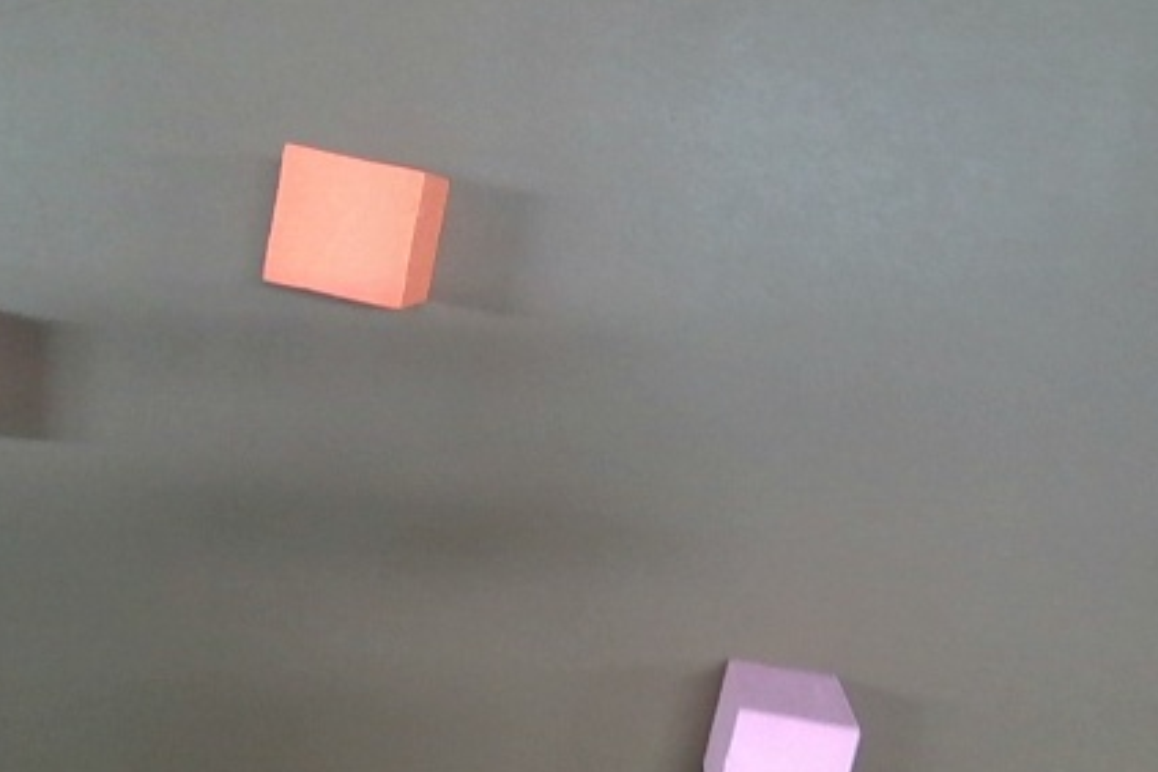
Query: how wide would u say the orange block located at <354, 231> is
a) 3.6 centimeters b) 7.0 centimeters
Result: b
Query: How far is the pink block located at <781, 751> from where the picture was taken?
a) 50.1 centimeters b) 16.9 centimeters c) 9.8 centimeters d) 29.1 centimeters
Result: a
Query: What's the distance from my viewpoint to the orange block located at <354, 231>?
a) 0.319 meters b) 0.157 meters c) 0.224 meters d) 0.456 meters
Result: d
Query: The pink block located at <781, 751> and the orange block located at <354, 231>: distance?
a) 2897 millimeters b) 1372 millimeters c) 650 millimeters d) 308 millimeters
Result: d
